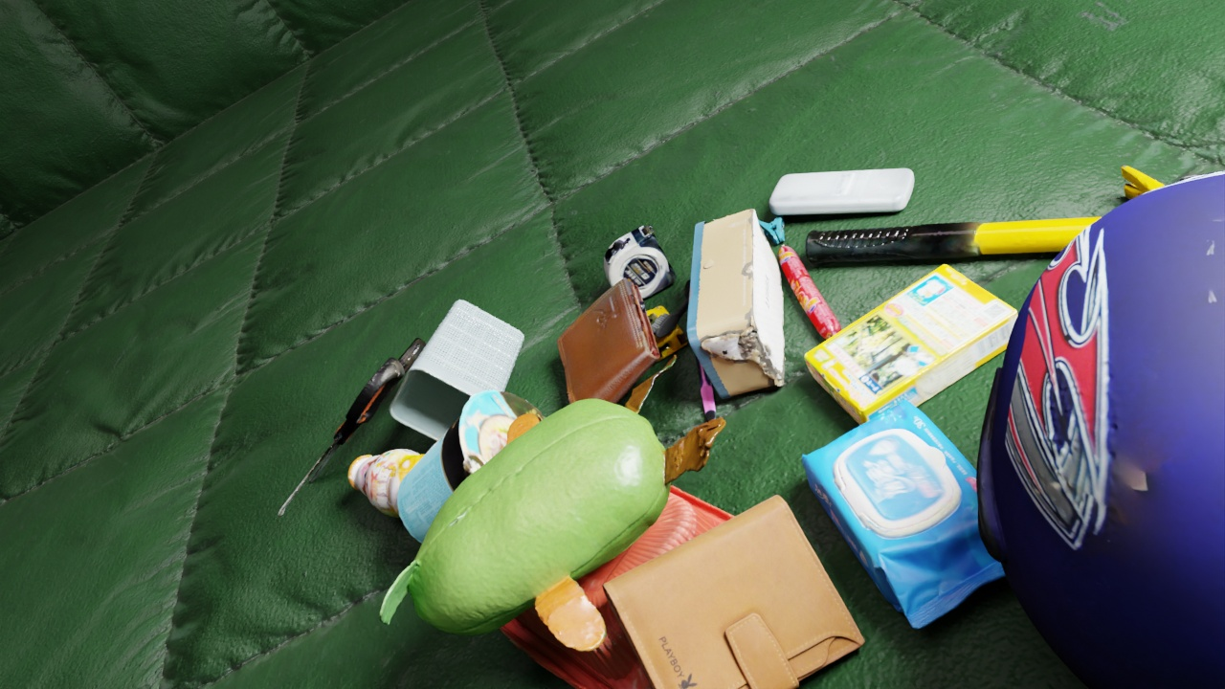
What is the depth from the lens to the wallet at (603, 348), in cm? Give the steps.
Opposite edges: (645, 312), (566, 391)
Real span across the view ≈ 10.4 cm
Span in the image = sqrt((645 - 566)^2 + (391 - 312)^2) = 112 px
Focal length ≈ 880 px
Depth = focal length * real span / span in the image = 880 * 10.4 / 112 = 81.7 cm
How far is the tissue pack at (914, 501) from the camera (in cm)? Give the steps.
Opposite edges: (857, 426), (969, 595)
Real span across the view ≈ 13.2 cm
Span in the image = sqrt((969 - 857)^2 + (595 - 426)^2) = 203 px
Depth = focal length * real span / span in the image = 880 * 13.2 / 203 = 57.2 cm
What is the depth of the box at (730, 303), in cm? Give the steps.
Opposite edges: (736, 213), (736, 396)
Real span across the view ≈ 16.2 cm
Span in the image = 396 - 213 = 183 px
Depth = focal length * real span / span in the image = 880 * 16.2 / 183 = 77.9 cm
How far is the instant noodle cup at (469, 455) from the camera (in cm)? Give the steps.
Opposite edges: (517, 396), (401, 523)
Real span across the view ≈ 14.3 cm
Span in the image = sqrt((517 - 401)^2 + (523 - 396)^2) = 172 px
Depth = focal length * real span / span in the image = 880 * 14.3 / 172 = 73.2 cm
